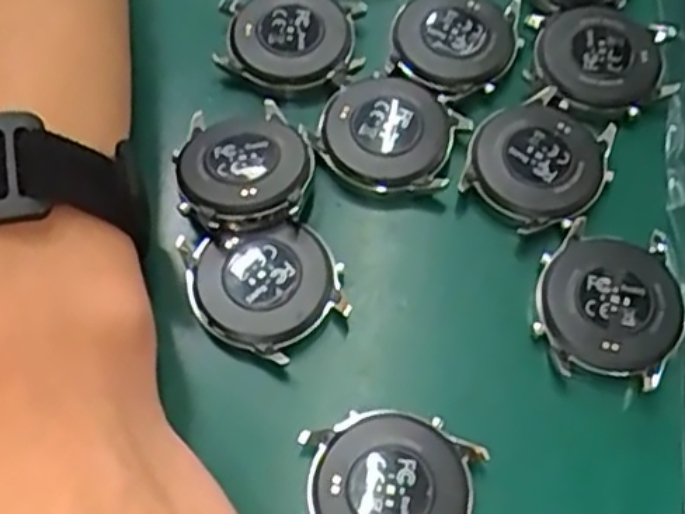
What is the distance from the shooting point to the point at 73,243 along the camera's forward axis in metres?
0.238

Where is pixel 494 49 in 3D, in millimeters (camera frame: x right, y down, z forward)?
(56, -77, 321)

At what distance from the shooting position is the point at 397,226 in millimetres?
299

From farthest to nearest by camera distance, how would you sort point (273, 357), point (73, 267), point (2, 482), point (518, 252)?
point (518, 252) > point (273, 357) > point (73, 267) > point (2, 482)

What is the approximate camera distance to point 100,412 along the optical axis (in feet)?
0.726

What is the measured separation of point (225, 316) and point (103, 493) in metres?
0.072

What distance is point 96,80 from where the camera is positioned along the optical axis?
27.4 cm

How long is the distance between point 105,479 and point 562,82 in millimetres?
204

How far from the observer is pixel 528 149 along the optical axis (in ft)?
0.949

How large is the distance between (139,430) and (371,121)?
13.3 cm

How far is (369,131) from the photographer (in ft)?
0.983

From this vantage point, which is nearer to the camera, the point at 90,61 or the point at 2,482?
the point at 2,482

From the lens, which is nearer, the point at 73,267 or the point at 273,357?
the point at 73,267

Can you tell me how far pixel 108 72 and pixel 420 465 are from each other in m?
0.158

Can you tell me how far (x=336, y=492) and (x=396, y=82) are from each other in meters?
0.144

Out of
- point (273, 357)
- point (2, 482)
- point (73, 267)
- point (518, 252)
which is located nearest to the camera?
point (2, 482)

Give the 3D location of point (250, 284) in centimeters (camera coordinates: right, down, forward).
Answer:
(-2.9, 0.9, 27.2)

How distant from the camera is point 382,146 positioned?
0.978ft

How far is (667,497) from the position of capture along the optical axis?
26.9cm

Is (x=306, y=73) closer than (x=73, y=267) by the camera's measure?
No

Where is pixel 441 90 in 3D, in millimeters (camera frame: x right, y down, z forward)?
(35, -58, 304)

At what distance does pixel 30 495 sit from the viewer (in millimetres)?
205
